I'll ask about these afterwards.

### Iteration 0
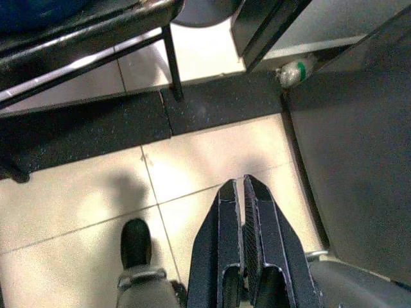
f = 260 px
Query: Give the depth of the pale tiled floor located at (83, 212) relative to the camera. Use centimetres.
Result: It's 61.4 centimeters away.

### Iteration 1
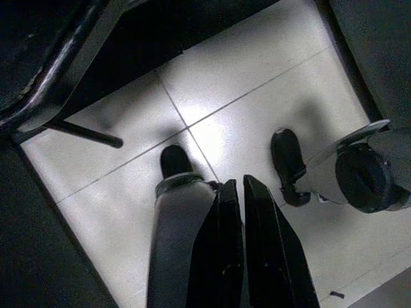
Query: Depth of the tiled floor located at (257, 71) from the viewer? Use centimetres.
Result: 62.2 centimeters, roughly.
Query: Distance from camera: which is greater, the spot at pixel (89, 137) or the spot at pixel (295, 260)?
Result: Farther: the spot at pixel (89, 137)
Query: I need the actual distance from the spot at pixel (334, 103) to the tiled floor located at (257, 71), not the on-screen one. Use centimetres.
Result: 21.2 centimeters or so.
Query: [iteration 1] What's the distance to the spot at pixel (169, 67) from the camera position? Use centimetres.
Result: 60.1 centimeters or so.
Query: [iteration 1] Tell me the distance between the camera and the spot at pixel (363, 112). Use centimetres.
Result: The depth is 65.5 centimeters.

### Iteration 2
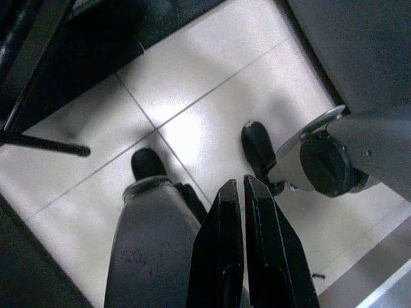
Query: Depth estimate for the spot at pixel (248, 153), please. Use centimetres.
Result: I'd estimate 62.9 centimeters.
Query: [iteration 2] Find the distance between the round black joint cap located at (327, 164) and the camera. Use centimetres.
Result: Somewhere near 29.8 centimeters.
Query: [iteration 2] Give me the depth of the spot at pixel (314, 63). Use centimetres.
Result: 66.4 centimeters from the camera.
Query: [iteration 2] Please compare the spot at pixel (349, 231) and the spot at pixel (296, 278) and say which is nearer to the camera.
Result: I'd say the spot at pixel (296, 278).
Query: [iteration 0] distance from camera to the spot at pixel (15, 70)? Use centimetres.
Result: 26.3 centimeters from the camera.
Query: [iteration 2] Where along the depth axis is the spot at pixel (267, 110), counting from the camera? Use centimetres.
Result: Approximately 65.0 centimeters.
